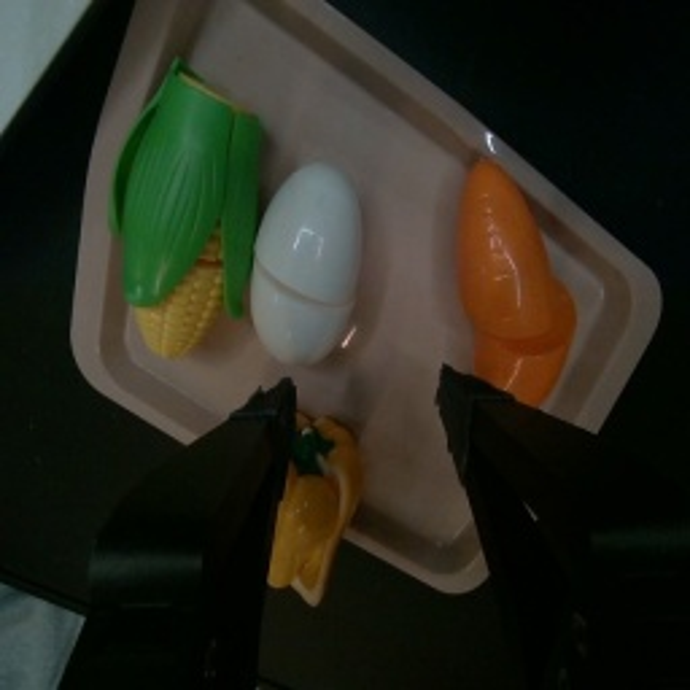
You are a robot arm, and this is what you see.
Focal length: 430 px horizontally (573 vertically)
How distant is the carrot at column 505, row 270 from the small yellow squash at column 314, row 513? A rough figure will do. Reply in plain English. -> As the crow flies, the small yellow squash to the carrot is 10 cm.
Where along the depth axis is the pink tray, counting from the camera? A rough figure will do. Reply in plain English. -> The range from the camera to the pink tray is 17 cm.
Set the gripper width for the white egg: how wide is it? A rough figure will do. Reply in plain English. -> The breadth of the white egg is about 4 cm.
